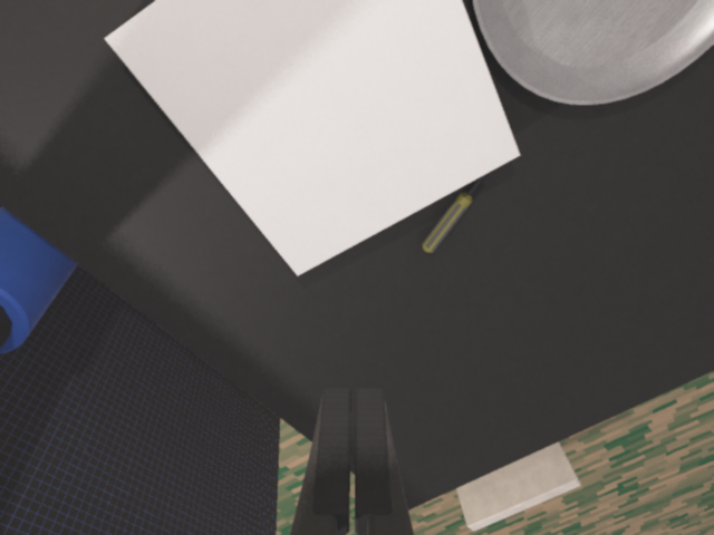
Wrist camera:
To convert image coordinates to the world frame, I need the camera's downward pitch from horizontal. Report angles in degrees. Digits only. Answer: 56
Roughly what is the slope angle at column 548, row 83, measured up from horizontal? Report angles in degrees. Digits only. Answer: 39
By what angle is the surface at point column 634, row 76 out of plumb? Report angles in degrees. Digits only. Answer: 53
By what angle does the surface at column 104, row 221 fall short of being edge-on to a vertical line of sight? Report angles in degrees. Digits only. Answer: 90
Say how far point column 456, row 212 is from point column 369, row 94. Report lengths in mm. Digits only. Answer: 131
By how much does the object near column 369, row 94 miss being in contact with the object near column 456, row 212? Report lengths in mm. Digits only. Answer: 5
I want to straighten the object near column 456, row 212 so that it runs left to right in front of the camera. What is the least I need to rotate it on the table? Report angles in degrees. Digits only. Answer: 59
